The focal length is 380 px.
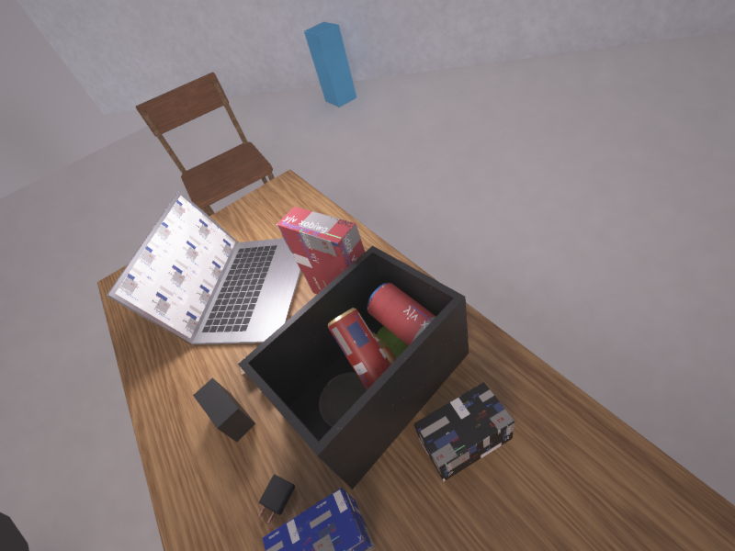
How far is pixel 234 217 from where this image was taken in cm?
116.0

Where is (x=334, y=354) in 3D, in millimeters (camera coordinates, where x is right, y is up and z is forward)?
(-63, -153, 738)

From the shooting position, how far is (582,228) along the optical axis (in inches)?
72.72

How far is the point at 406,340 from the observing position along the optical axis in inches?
24.33

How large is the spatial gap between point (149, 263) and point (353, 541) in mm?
664

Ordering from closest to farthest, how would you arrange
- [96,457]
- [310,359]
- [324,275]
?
1. [310,359]
2. [324,275]
3. [96,457]

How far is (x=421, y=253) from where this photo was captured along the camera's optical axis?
6.486 ft

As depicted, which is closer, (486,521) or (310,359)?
(486,521)

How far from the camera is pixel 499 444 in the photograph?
1.900 ft

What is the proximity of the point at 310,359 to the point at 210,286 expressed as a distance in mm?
390

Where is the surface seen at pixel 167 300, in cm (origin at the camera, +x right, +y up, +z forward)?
(-43.1, -5.4, 82.9)

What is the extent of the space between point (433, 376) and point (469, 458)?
129 mm

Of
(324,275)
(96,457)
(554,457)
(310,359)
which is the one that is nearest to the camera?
(554,457)

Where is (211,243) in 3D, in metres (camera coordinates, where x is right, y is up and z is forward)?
(-0.394, 0.080, 0.973)

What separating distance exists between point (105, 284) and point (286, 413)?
2.841 ft

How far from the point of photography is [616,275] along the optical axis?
5.367ft

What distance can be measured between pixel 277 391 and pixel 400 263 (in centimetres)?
30.7

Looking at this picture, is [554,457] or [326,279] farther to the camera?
[326,279]

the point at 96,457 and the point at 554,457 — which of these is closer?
the point at 554,457

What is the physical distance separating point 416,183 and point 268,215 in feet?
4.720

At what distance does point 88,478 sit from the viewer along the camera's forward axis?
1.575 m

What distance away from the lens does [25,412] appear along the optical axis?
6.173 feet

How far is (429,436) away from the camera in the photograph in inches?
21.57
